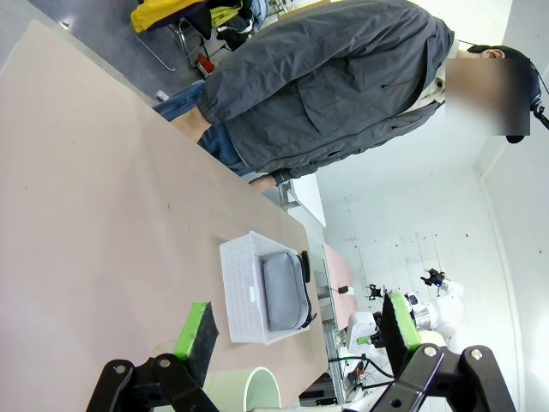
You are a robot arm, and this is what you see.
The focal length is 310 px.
The grey pouch measures 4.0 inches across.
The length of the grey pouch is about 7.5 inches.
Looking through the camera, the grey pouch is about 27.9 inches away.
